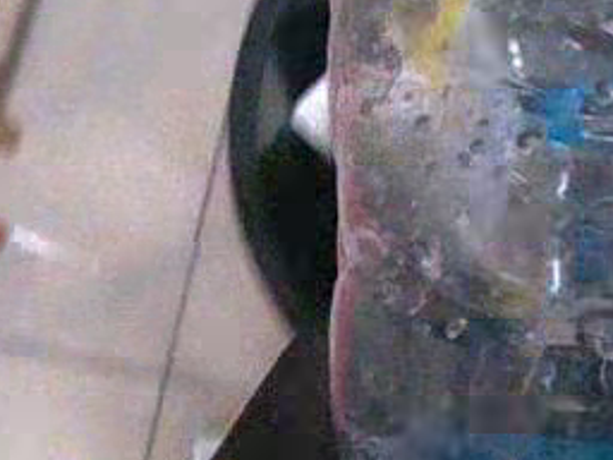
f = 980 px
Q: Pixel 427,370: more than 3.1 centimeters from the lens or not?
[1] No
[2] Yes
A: 2
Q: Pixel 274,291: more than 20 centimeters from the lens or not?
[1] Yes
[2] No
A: 1
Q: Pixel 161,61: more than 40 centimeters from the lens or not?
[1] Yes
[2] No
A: 1
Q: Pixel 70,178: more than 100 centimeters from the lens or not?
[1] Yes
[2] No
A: 2
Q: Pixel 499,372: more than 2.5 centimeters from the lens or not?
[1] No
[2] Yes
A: 2
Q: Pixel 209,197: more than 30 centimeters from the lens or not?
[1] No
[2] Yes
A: 2
